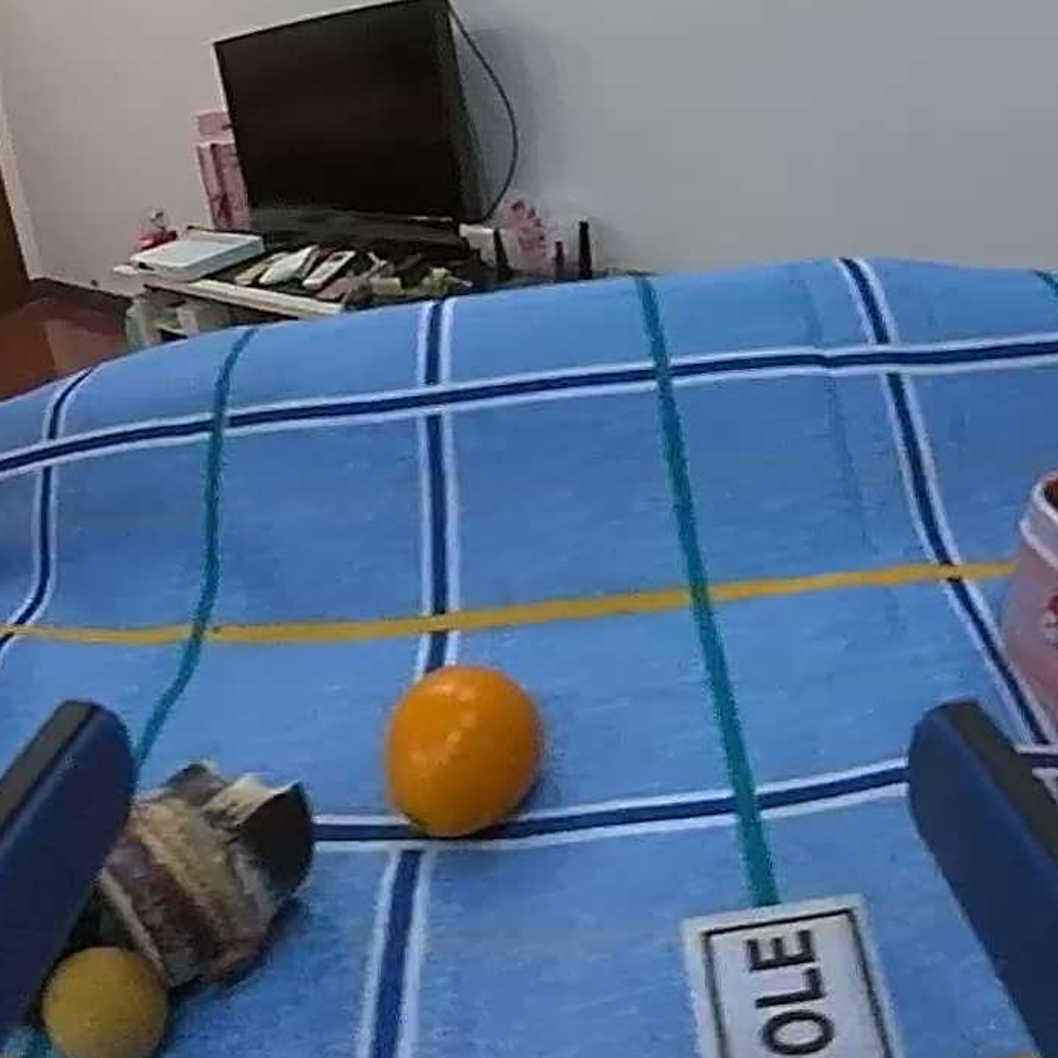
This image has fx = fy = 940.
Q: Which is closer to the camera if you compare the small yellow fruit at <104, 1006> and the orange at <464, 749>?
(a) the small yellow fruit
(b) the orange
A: a
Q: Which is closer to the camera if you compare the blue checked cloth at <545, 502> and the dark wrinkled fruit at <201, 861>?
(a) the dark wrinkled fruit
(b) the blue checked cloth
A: a
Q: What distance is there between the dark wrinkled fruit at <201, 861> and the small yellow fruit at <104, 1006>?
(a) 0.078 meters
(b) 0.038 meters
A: b
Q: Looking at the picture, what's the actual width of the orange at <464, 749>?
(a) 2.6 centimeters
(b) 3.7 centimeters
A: b
